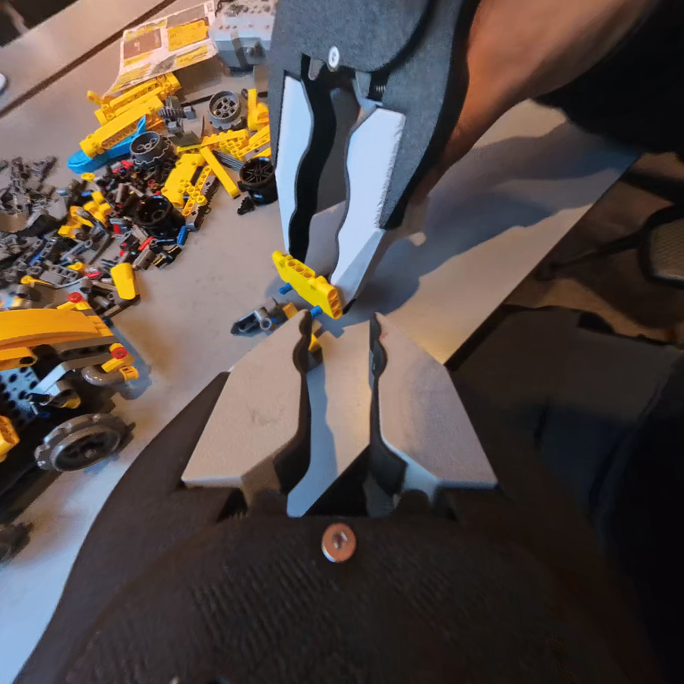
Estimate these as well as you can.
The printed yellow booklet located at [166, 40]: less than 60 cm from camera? yep
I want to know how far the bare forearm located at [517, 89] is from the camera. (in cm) 11.7
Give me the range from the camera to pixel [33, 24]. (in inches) 53.0
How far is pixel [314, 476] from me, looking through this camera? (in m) 0.164
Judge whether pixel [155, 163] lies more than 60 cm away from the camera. nope
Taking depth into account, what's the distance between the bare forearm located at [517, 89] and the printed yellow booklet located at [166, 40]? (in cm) 46.3
